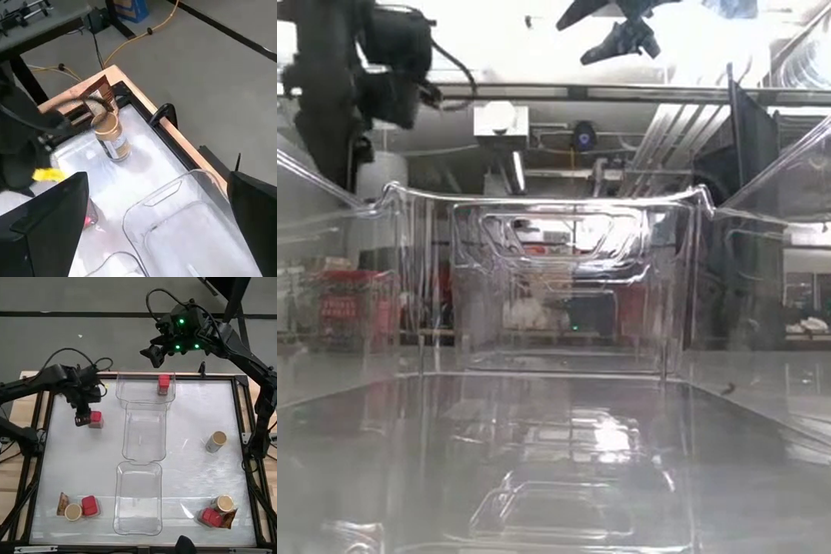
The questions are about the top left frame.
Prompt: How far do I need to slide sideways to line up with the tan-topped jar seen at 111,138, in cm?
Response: 6.1 centimeters to the left

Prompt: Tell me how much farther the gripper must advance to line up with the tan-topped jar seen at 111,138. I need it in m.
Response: Roughly 0.389 meters

